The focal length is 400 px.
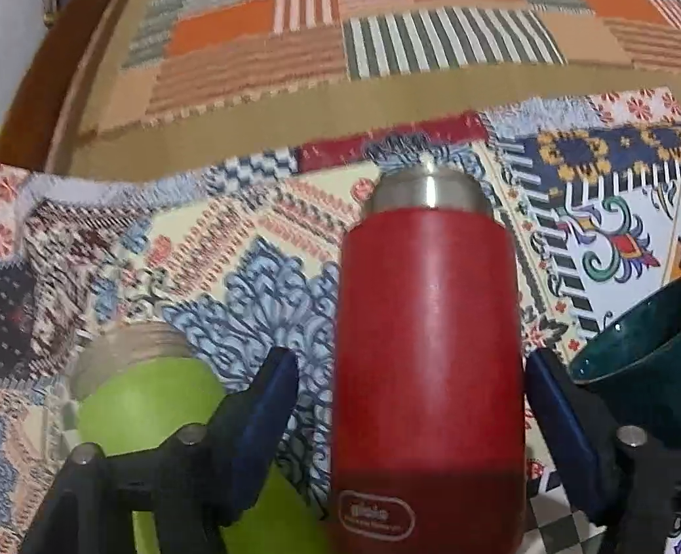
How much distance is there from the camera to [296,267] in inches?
6.90

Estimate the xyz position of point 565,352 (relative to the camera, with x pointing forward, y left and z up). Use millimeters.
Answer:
(144, -91, -32)

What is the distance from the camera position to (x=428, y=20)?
46.5 cm

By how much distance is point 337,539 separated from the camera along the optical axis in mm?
96

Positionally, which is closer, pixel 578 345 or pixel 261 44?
pixel 578 345

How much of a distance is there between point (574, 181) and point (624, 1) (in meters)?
0.653

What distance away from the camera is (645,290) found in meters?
0.146

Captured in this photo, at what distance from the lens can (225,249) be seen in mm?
184

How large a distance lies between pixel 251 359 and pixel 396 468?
0.092 m

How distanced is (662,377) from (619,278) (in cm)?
8.5

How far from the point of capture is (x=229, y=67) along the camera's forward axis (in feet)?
1.568

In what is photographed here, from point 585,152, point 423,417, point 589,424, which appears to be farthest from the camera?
point 585,152

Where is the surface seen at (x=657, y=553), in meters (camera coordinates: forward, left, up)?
(0.035, -0.043, -0.043)

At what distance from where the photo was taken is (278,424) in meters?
0.102

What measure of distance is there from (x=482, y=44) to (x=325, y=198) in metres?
0.412

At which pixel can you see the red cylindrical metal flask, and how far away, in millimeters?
(427,384), 91 millimeters

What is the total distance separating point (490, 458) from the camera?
8.6 centimetres

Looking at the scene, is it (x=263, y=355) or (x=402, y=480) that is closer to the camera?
(x=402, y=480)
